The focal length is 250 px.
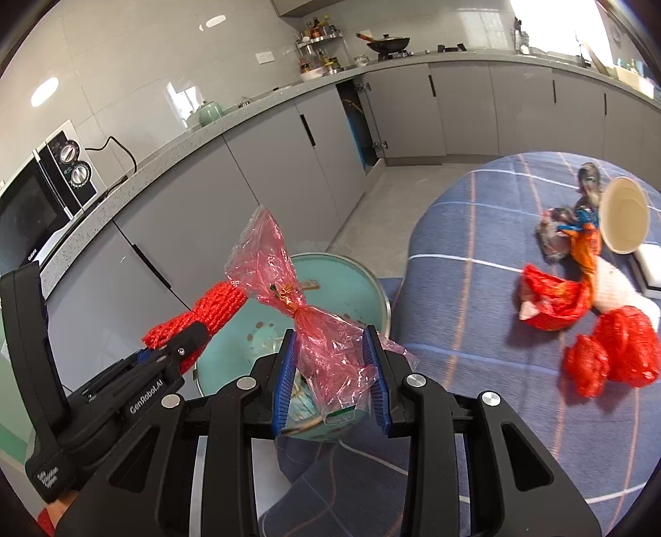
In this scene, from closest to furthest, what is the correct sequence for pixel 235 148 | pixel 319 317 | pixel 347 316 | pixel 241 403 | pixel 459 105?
1. pixel 241 403
2. pixel 319 317
3. pixel 347 316
4. pixel 235 148
5. pixel 459 105

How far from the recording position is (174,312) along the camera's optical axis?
1.897 ft

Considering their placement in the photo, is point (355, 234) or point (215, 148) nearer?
point (215, 148)

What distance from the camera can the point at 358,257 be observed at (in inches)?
46.65

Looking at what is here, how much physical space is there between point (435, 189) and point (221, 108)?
133.8 cm

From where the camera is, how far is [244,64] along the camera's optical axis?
115.1 centimetres

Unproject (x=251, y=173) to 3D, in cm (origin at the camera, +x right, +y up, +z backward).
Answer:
(-23.8, 31.0, -74.4)

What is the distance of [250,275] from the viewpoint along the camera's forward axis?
0.14m

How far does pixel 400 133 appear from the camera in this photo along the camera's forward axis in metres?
1.51

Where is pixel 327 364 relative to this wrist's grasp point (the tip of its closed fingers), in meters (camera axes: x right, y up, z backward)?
(-0.001, -0.009, 0.011)

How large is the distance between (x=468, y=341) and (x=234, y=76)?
1.69 metres

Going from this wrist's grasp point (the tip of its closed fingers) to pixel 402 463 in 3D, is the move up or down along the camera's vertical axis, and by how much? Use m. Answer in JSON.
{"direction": "down", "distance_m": 0.088}

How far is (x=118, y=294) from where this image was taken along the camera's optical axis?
1.449 feet

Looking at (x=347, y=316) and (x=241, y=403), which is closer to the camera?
(x=241, y=403)

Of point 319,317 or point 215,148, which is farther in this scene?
point 215,148

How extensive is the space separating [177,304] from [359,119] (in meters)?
1.63

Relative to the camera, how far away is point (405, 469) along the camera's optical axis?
122 mm

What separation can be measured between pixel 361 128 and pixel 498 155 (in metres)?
0.97

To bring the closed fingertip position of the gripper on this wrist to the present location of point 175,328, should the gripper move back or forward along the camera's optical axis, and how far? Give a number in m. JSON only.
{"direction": "forward", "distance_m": 0.041}

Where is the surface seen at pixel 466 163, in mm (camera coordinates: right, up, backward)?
(959, 742, -1458)

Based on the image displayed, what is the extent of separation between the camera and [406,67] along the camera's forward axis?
1125 millimetres

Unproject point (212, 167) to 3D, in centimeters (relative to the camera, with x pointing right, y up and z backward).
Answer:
(-31.9, 28.9, -61.8)

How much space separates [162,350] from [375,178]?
167.6 centimetres

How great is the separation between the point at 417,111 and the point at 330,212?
0.95m

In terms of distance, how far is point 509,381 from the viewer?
0.12m

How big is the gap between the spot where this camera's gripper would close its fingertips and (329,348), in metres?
0.007

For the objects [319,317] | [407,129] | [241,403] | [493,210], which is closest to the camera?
[241,403]
